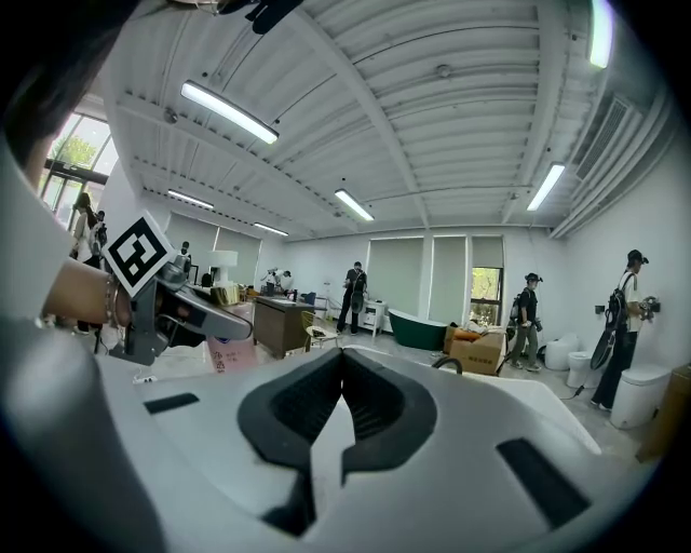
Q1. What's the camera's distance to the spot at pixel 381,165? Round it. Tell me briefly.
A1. Around 2.1 m.

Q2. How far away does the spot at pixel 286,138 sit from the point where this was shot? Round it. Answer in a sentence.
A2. The spot at pixel 286,138 sits about 1.7 m away.

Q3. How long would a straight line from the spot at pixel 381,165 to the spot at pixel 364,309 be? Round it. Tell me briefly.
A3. About 3.0 m apart.

